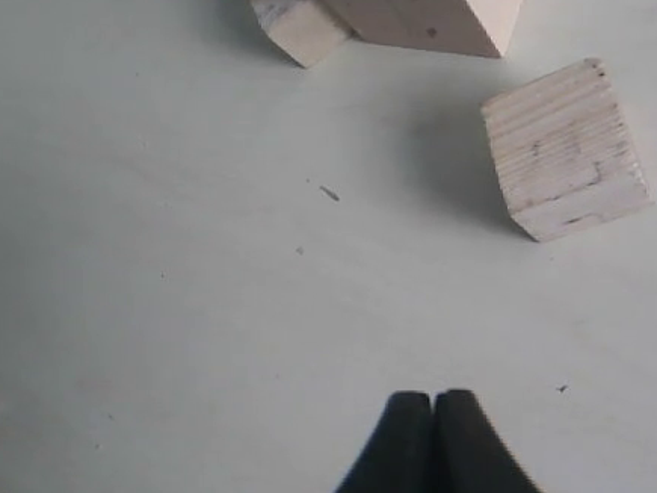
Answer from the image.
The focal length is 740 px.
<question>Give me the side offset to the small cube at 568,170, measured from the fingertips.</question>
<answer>right by 5.5 cm</answer>
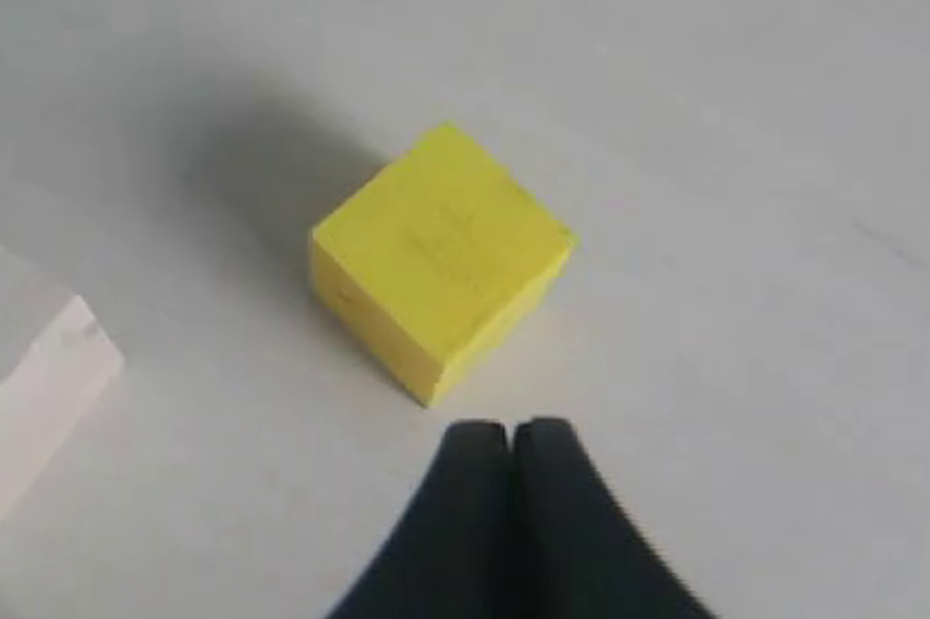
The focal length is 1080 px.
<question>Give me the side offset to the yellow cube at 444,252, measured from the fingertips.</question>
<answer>left by 1.6 cm</answer>
